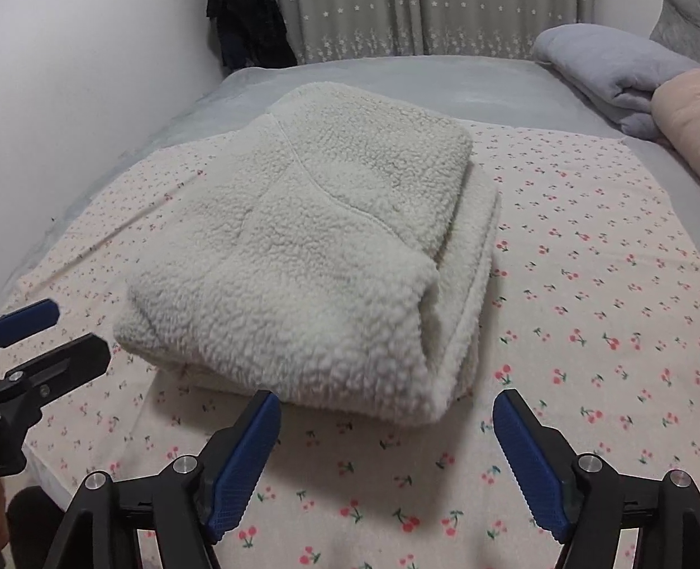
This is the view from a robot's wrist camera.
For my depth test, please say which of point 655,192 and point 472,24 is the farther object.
I think point 472,24.

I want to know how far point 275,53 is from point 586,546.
Roughly 247.1 centimetres in a straight line.

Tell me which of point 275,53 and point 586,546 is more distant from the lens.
Point 275,53, I'd say.

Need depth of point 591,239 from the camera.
29.9 centimetres or so.

